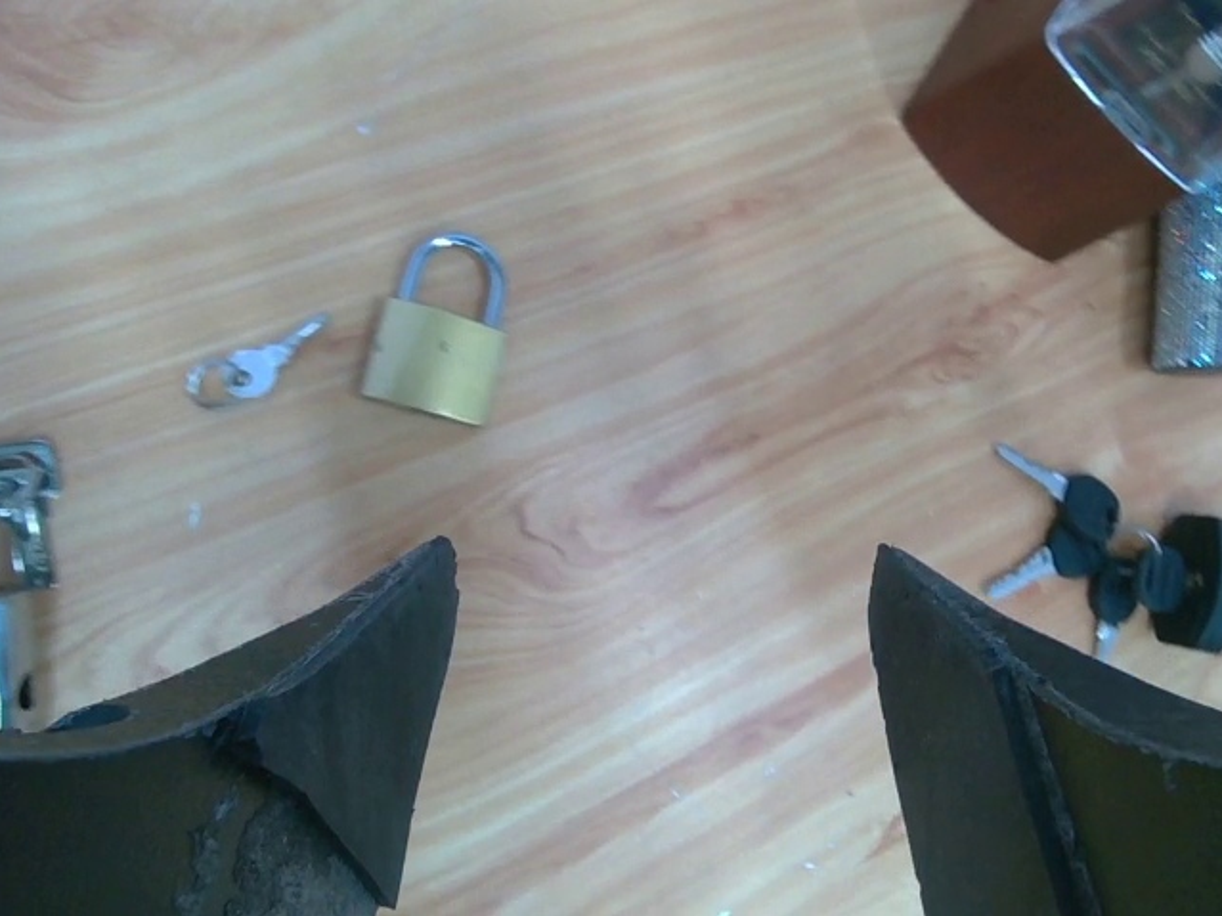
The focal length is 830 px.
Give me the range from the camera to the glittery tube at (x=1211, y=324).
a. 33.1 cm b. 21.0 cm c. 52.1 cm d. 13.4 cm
a
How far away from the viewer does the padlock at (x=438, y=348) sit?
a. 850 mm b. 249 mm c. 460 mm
b
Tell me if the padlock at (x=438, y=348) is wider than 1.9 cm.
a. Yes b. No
a
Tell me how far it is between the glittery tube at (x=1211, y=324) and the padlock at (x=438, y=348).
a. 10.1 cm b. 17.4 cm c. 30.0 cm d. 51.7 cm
c
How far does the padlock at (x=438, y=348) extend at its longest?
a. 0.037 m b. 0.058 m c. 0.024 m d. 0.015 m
b
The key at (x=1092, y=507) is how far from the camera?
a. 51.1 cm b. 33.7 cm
b
